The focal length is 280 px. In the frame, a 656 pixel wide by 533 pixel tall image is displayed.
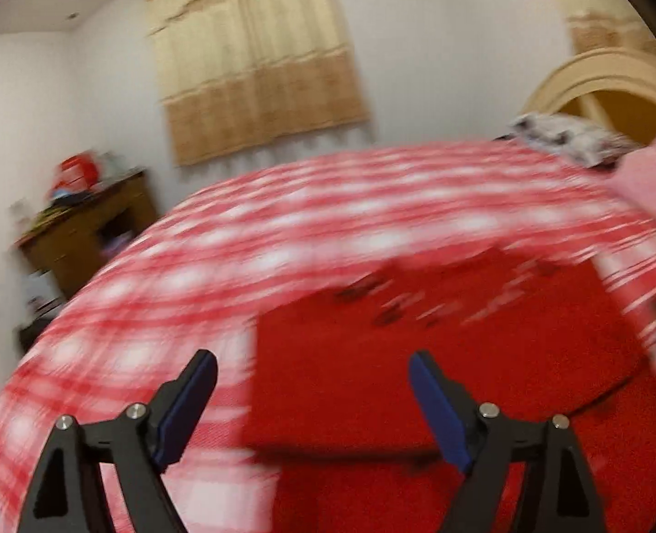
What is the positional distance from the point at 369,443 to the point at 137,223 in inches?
88.67

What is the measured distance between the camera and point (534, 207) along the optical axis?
0.443m

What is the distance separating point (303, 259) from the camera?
42.3cm

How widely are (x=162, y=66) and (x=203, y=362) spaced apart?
244.9 cm

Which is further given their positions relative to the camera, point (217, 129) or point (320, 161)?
point (217, 129)

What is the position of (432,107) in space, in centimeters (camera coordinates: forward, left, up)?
(173.3, -78.6, 117.9)

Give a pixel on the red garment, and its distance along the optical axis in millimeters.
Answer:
(349, 385), 217 millimeters

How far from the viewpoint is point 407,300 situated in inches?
11.82

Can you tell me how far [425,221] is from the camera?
0.464 metres

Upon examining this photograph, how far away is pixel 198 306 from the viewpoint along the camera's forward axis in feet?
1.208

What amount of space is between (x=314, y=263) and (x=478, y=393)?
28.4 cm

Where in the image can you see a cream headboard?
(607, 85)

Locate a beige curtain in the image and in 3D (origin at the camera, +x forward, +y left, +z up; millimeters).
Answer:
(254, 66), at (1551, 487, 1412)

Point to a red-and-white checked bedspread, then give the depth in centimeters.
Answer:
[272,221], 59.8 centimeters

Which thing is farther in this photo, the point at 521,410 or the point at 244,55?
the point at 244,55

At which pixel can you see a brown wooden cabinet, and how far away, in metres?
(85, 236), 1.207 metres

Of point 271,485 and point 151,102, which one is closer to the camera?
point 271,485

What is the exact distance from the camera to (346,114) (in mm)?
1758

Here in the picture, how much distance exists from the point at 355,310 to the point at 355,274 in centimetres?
7.6

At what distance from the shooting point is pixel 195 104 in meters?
1.678

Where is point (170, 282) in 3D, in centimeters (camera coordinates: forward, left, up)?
(44.3, 28.0, -2.7)

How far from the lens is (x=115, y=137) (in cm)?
178.2
